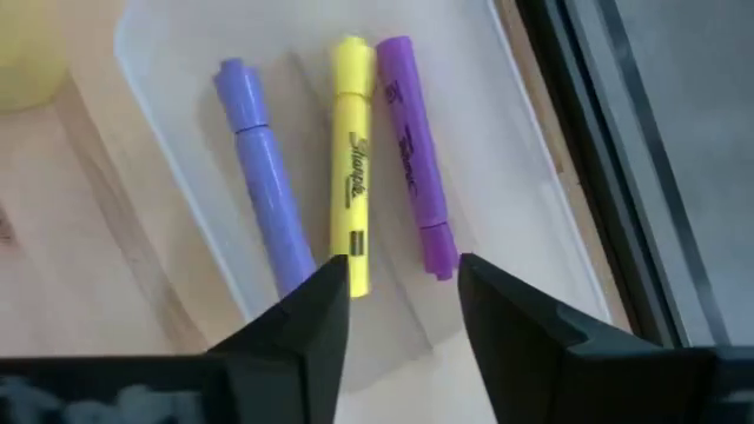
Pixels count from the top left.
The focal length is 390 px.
I'm curious how wide the pale purple marker at pixel column 398, row 74 is. Answer in cm. Format: JSON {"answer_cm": 1.6}
I'm curious how wide the blue cap is. Answer in cm. Format: JSON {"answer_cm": 1.8}
How far does the pale purple marker at pixel column 398, row 74 lie from the point of view of this shot? Answer in cm. Format: JSON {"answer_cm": 18.8}
Figure out the length of the pale purple marker at pixel column 398, row 74. Answer in cm. Format: JSON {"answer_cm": 12.4}
Using depth, how far is the pale purple marker at pixel column 398, row 74 from the long yellow marker at pixel column 355, row 53? Answer in cm. Format: JSON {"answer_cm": 2.3}
Work out how long the blue cap is. Answer in cm. Format: JSON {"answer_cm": 3.0}
